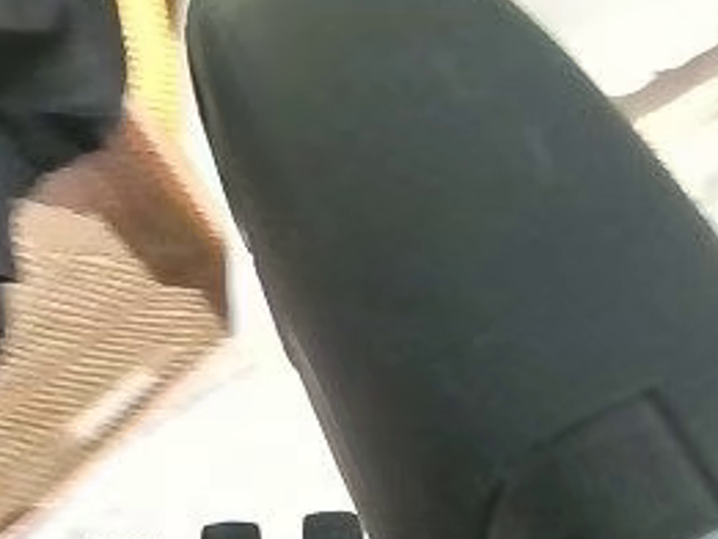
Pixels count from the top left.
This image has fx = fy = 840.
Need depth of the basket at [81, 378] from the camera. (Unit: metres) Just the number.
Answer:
0.797
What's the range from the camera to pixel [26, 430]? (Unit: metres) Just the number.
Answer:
0.774
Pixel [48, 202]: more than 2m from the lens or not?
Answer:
no
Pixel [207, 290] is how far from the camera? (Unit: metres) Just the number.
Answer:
0.849
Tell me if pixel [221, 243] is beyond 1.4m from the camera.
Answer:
no
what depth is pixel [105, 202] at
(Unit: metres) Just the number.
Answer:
0.781
